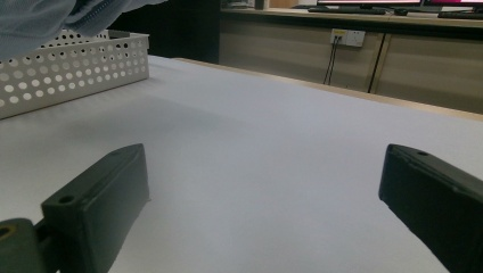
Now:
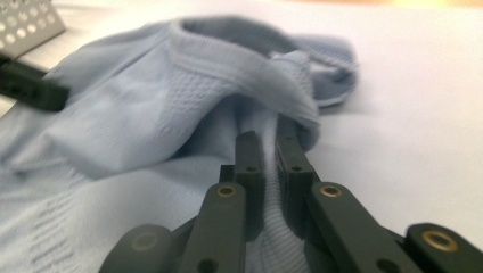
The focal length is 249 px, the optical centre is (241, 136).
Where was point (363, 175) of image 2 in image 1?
[360, 194]
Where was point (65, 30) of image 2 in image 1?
[147, 78]
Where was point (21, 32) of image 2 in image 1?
[122, 73]
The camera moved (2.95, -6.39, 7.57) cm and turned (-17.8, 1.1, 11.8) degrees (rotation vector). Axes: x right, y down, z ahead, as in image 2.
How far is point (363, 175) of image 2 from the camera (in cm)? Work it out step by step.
Same point in image 1: (360, 194)
Lens distortion: small
Without the rotation = (360, 194) rotated by (17.8, -1.1, -11.8) degrees = (354, 91)
Shift in y = 91 − 175 = -84 px
Pixels from centre = 91 − 136 = -45 px
Depth = (focal length × move down − pixels from centre × move ahead) ÷ shift = (249 × (-6.39) − (-45) × 7.57) ÷ (-84) = (-1591.11 − (-340.65)) ÷ (-84) = -1250.46 ÷ (-84) = 14.9 cm
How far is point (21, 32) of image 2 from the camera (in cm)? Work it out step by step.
Same point in image 1: (122, 73)
Lens distortion: small
Without the rotation = (122, 73) rotated by (17.8, -1.1, -11.8) degrees = (80, 12)
Shift in x = 80 − 21 = 59 px
Pixels from centre = 80 − 241 = -161 px
Depth = (focal length × move right − pixels from centre × move ahead) ÷ shift = (249 × 2.95 − (-161) × 7.57) ÷ 59 = (734.55 − (-1218.77)) ÷ 59 = 1953.32 ÷ 59 = 33.1 cm
